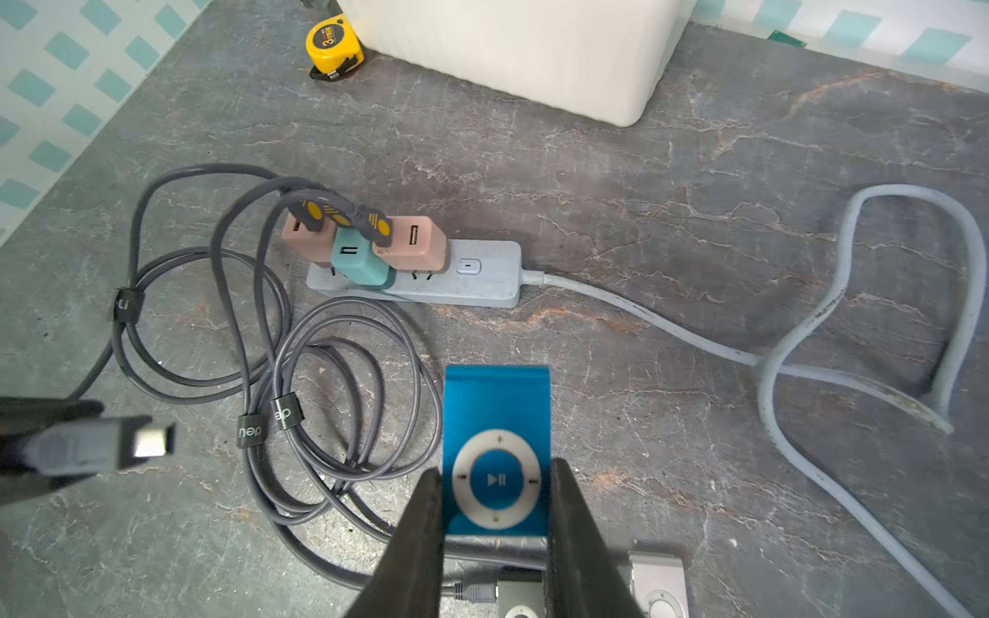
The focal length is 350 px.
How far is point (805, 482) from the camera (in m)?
0.211
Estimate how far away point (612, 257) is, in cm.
27.2
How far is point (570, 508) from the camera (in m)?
0.075
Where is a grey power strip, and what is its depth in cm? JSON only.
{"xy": [479, 279], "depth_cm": 25.6}
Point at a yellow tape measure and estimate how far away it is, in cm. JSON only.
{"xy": [335, 50], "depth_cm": 36.0}
